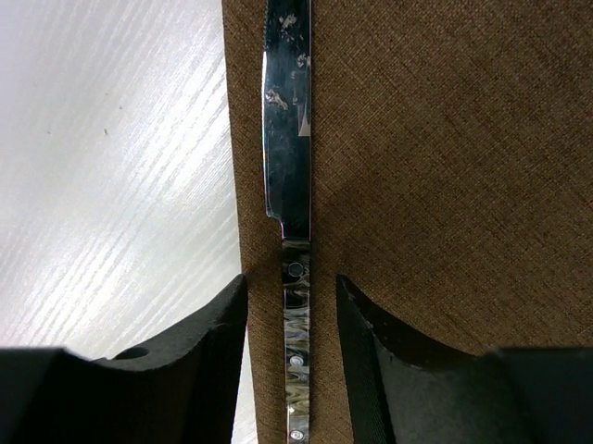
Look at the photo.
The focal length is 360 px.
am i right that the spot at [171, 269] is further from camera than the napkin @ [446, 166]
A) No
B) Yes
B
